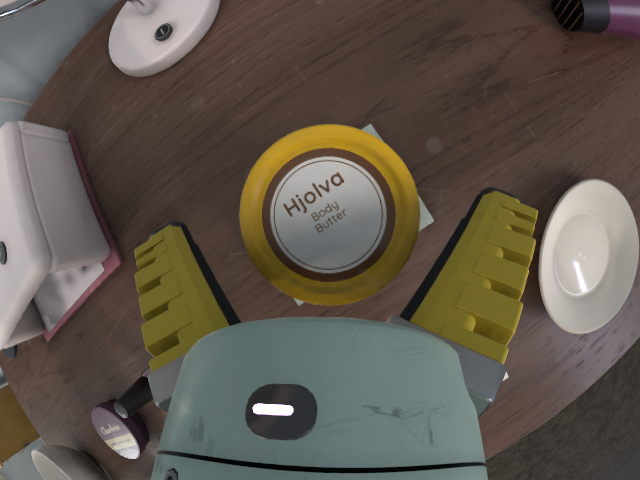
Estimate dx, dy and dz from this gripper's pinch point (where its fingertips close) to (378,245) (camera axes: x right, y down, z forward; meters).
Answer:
(0.018, 0.005, -0.007)

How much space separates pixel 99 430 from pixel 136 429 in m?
0.06

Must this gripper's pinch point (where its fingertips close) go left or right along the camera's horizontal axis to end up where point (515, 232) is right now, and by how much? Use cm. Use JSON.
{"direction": "right", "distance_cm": 5.4}

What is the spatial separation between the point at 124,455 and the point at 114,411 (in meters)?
0.06

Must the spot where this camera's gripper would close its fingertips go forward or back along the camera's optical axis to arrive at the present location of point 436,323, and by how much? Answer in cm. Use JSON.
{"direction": "back", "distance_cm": 5.8}

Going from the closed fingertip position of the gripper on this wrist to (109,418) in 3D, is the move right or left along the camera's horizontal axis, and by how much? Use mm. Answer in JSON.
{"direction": "left", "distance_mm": 210}

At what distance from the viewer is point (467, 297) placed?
0.208 ft

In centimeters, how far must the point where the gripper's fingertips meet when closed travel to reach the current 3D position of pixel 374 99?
11.3

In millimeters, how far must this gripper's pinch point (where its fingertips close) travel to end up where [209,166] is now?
123

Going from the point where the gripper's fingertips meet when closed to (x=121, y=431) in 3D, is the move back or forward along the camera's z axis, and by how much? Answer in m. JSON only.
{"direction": "forward", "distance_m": 0.090}

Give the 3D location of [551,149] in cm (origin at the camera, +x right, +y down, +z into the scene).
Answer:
(16.6, -6.5, 16.6)

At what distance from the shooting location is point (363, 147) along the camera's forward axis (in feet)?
0.36

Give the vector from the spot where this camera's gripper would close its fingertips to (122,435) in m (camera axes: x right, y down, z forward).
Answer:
(-0.198, 0.195, 0.090)

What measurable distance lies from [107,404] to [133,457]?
0.06 m

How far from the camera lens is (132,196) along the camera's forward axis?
0.21m

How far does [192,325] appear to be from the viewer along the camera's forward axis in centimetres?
7.1

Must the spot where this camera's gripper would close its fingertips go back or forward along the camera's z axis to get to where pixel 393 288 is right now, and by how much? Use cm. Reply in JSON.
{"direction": "forward", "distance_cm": 7.1}

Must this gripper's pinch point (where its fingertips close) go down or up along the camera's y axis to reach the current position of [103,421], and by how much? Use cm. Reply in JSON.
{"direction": "down", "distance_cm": 18.6}

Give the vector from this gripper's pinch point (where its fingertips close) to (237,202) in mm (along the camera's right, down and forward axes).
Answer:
(-59, -23, 79)

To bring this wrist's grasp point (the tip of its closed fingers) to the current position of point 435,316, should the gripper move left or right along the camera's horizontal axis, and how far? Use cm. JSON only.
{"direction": "right", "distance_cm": 2.2}
